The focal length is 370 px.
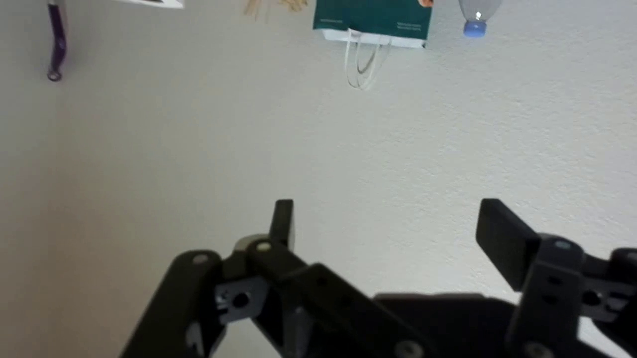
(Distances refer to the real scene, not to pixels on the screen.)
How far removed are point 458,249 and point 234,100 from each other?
0.64 meters

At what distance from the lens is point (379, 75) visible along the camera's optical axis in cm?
78.8

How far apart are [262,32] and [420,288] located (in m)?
0.70

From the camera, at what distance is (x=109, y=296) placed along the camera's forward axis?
1228 millimetres

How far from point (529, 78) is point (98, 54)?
1.14 m

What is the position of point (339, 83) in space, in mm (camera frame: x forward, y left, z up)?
(824, -42, 219)

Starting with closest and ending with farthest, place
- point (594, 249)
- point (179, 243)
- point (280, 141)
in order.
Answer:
point (594, 249)
point (280, 141)
point (179, 243)

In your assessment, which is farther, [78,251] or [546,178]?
[78,251]

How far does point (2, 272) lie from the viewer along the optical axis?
4.031 feet

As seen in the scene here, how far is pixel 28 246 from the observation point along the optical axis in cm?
126.1

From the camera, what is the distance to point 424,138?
0.77 metres

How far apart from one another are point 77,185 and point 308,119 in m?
0.86

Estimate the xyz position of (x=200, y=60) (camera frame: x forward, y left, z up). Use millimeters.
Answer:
(959, 315, 315)

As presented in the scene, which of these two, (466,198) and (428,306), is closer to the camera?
(428,306)

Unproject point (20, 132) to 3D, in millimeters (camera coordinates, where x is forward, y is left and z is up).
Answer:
(1131, 931, 147)

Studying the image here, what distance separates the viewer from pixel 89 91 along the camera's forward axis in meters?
1.12

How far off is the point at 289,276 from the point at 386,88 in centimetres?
74.1

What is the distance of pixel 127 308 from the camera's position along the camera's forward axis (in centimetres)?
120.4

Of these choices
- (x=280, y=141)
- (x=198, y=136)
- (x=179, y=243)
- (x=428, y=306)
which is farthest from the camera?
(x=179, y=243)

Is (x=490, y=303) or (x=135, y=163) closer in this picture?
(x=490, y=303)

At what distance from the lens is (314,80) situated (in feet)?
2.77

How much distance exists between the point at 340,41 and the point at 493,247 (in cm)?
74.0

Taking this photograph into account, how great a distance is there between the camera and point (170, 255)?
1.09 metres
